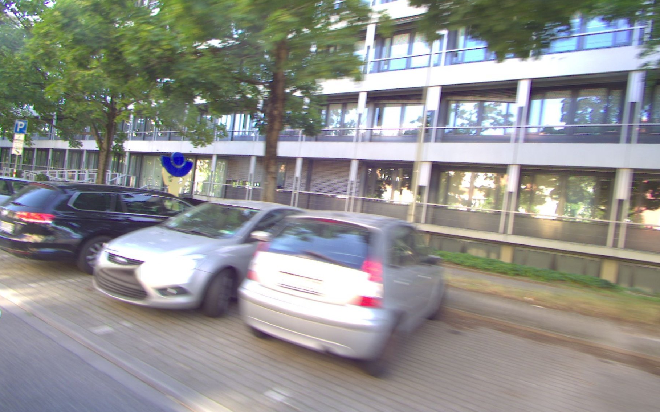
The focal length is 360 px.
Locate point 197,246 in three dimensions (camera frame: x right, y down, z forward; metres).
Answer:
(-1.68, 0.49, 4.56)

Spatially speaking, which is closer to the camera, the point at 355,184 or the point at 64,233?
the point at 64,233

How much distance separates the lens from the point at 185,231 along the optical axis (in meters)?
5.24

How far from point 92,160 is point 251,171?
2617 centimetres

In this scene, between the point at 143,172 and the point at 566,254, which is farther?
the point at 143,172

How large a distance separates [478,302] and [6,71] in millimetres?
15151

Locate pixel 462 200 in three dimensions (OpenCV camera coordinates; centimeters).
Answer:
(656, -28, 1765)

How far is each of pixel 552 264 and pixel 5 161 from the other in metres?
64.1

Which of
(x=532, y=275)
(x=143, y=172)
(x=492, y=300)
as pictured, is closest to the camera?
(x=492, y=300)

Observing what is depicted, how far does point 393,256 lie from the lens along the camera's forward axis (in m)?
3.68

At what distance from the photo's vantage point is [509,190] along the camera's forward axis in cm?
1520

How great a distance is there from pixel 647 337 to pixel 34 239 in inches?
373

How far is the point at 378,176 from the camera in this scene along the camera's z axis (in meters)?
21.9

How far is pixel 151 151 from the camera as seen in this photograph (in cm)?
2938

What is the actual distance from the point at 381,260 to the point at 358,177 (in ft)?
56.7

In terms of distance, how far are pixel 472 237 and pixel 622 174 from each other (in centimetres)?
581

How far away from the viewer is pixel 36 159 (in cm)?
4166

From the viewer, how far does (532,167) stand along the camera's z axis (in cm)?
1572

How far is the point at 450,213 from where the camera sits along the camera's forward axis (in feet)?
57.6

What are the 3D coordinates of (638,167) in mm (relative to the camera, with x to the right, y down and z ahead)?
(11259, -1351, 12934)

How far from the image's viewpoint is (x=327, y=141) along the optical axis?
21938 millimetres

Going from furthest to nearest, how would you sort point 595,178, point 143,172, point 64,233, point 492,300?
1. point 143,172
2. point 595,178
3. point 492,300
4. point 64,233

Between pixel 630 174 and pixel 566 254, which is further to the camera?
pixel 566 254
